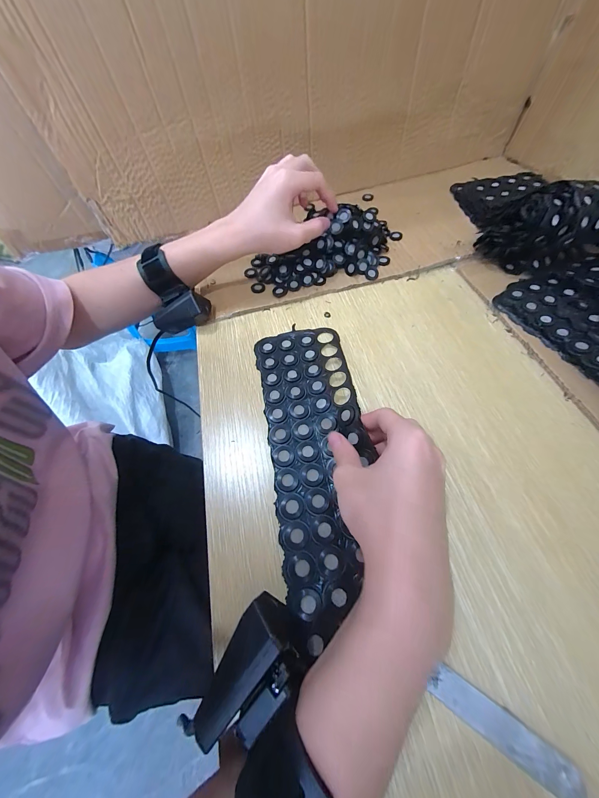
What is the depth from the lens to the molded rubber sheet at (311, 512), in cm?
25.0
